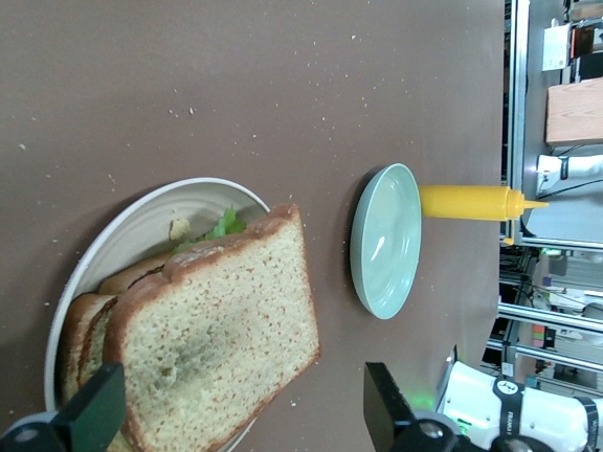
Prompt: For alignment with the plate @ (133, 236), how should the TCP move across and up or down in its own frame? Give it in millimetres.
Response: The alignment correction needed for the plate @ (133, 236) in the end effector's frame is 71 millimetres left and 44 millimetres up.

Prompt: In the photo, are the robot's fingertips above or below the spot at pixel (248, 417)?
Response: In the photo, the robot's fingertips are above the spot at pixel (248, 417).

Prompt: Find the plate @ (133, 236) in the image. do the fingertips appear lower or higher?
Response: The fingertips are lower in the image.

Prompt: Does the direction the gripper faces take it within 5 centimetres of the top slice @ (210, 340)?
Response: Yes.

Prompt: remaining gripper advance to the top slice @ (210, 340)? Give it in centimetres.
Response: 5.1 centimetres forward.

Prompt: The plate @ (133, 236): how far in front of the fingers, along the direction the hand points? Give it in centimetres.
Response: Something like 7.7 centimetres.

